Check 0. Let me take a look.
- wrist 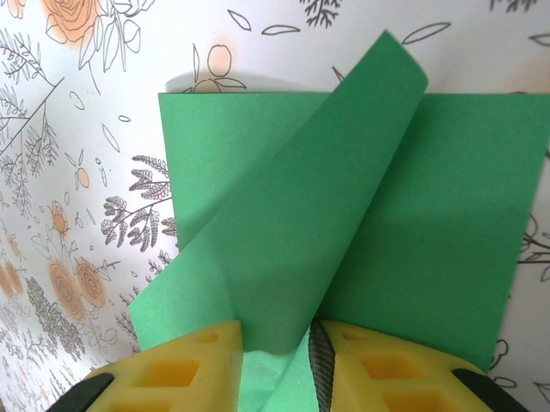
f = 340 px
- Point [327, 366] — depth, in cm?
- Depth: 7.8 cm.
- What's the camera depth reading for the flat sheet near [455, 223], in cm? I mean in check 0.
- 6.3 cm.
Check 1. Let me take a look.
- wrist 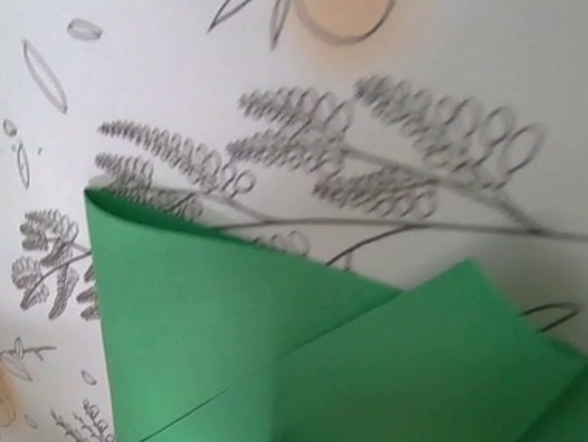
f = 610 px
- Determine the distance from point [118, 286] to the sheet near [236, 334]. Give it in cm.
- It comes to 2.6 cm.
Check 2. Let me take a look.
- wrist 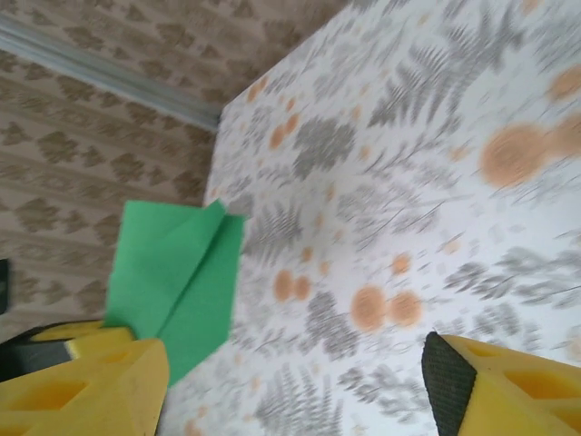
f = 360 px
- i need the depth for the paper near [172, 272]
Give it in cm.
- Approximately 25.9 cm.
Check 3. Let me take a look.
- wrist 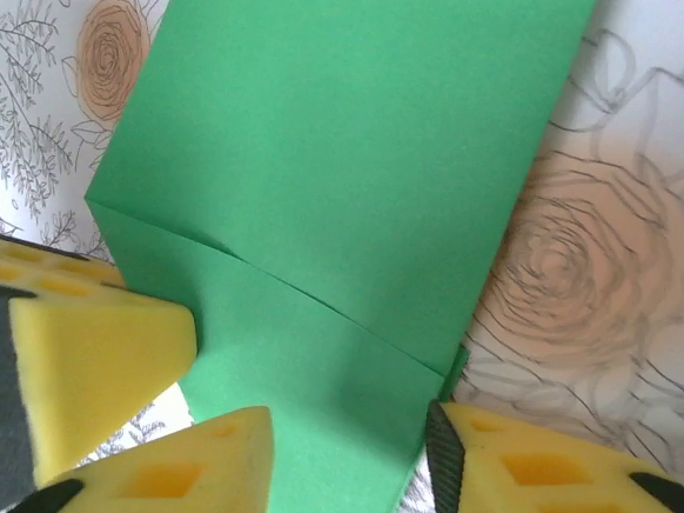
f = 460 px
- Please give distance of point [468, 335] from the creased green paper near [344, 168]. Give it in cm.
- 4.3 cm
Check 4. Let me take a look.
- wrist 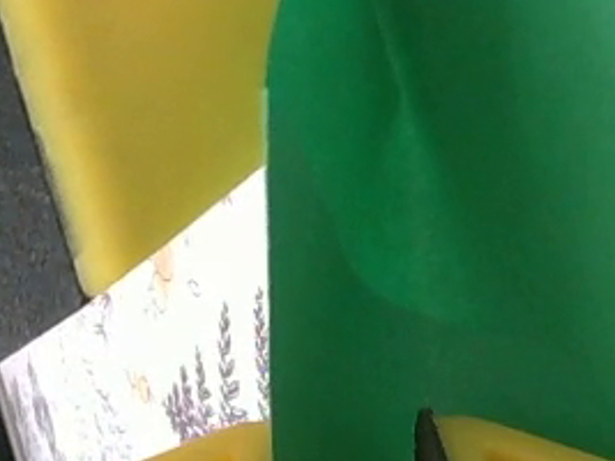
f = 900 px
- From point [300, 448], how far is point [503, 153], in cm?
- 3.6 cm or so.
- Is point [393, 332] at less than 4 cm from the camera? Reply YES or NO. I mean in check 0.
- NO
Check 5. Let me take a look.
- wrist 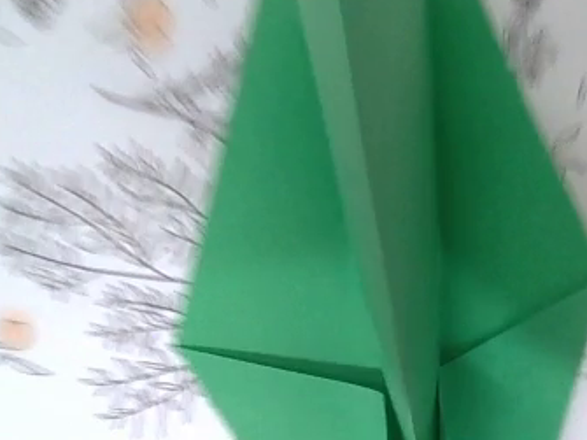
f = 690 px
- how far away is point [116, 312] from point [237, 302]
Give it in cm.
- 3.6 cm or so.
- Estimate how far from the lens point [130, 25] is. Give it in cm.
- The camera is 19.9 cm from point [130, 25].
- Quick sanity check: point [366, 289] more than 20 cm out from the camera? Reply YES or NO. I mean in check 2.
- YES
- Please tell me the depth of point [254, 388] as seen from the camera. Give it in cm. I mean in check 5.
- It's 17.3 cm away.
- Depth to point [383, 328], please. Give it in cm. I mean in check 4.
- Roughly 9.9 cm.
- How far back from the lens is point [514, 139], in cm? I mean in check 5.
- Somewhere near 15.6 cm.
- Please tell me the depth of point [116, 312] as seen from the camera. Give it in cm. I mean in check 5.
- 19.1 cm, roughly.
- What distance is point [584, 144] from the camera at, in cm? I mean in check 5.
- 17.2 cm.
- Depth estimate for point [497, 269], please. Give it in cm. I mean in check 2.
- Estimated at 24.2 cm.
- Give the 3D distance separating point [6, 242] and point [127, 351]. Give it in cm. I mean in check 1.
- That's roughly 3.8 cm.
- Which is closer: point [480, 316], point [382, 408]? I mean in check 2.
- Point [480, 316] is in front.
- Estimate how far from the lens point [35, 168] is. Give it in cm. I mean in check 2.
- I'd say 68.5 cm.
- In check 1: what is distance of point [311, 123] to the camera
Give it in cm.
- The depth is 7.0 cm.
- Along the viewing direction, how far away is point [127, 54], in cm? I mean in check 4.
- Point [127, 54] sits about 8.1 cm away.
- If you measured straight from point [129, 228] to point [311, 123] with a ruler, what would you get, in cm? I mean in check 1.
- Around 3.8 cm.
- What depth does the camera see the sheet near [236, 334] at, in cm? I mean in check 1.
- Maybe 8.6 cm.
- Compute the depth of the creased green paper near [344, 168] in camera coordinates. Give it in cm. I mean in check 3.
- The depth is 9.7 cm.
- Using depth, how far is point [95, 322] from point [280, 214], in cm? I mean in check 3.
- About 4.3 cm apart.
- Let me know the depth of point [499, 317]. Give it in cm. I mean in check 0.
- That's 6.4 cm.
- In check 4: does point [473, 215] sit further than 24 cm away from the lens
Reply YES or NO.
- NO
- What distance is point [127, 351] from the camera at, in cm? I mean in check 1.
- 10.5 cm, roughly.
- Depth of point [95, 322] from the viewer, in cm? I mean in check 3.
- Point [95, 322] sits about 8.8 cm away.
